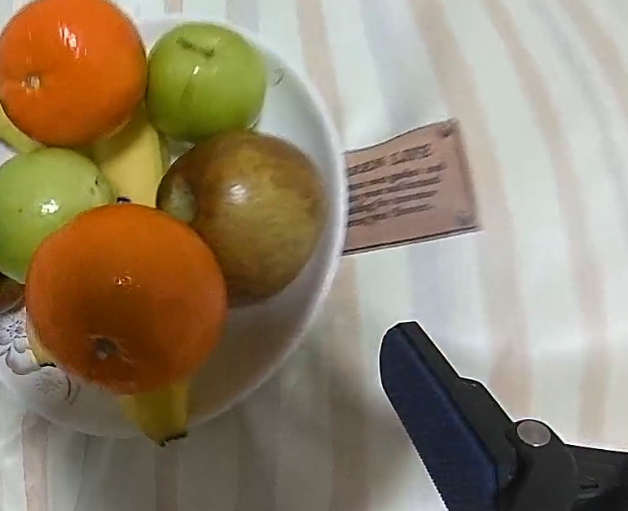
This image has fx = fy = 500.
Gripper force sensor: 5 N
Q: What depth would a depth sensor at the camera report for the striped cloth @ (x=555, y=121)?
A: 19.5 cm
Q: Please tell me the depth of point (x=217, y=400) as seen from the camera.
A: 18.5 cm
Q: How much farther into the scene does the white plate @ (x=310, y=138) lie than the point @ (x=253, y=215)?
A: 3.7 cm
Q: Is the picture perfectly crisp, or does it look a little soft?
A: It looks a little soft, with fine details such as the printed text hard to read.
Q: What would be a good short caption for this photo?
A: Fruit plate on a striped cloth
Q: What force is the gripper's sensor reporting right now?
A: The gripper force sensor reports 5 N.
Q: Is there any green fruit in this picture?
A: Yes, there is green fruit among the others.
